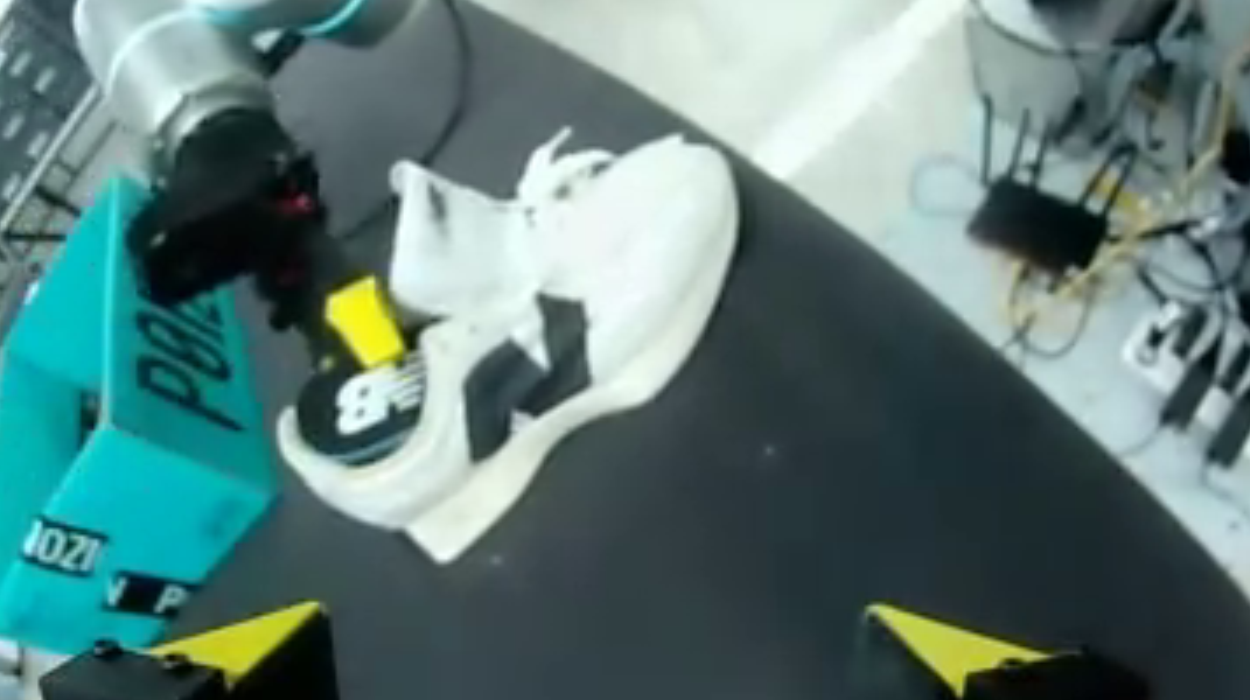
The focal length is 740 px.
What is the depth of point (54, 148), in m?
2.164
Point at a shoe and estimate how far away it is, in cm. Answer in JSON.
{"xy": [579, 299], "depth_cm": 37.4}
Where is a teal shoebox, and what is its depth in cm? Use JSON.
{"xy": [127, 449], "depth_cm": 42.0}
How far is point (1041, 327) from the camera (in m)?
0.901
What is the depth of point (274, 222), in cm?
36.5
